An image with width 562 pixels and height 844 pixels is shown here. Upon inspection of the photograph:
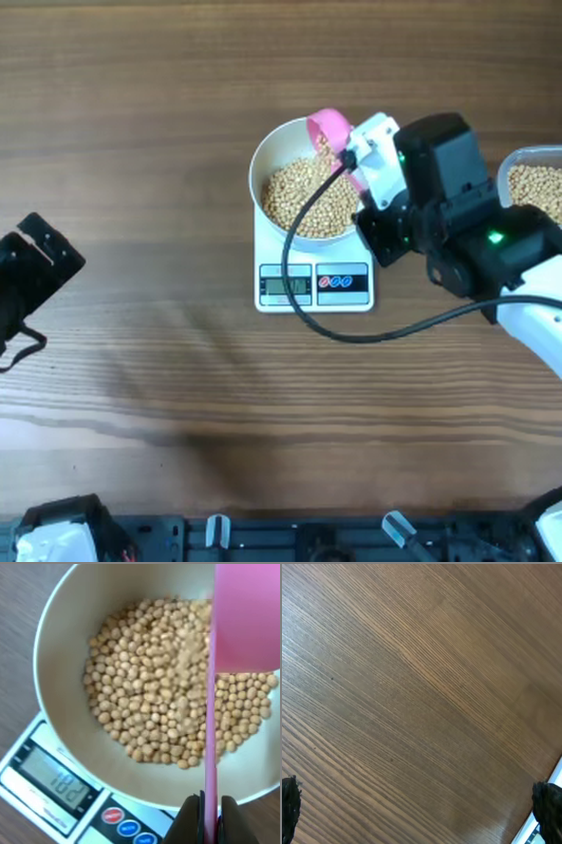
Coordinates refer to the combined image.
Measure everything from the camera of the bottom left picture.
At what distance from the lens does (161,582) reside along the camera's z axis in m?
0.240

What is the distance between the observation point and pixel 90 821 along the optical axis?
256mm

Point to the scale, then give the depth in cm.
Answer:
(63, 777), 26.3 cm

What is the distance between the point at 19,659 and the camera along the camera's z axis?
12.14 inches

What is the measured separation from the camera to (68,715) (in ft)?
0.665

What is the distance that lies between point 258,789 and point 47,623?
14.3 cm

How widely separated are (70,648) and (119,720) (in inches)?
2.14

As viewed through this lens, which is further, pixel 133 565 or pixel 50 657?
pixel 133 565

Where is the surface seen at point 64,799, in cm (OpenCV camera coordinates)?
(-5.1, 6.7, 26.1)

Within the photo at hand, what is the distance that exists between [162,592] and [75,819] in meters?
0.172

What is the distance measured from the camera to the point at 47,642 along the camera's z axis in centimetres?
20.0

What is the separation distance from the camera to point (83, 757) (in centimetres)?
18.3

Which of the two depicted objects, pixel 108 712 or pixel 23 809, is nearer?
pixel 108 712

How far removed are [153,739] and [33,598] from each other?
18.0cm

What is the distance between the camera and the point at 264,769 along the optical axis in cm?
18.5

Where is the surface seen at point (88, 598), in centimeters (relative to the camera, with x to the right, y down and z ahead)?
(-3.1, -6.6, 22.1)

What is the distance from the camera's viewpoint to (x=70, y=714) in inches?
8.06

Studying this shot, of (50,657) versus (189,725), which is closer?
(50,657)
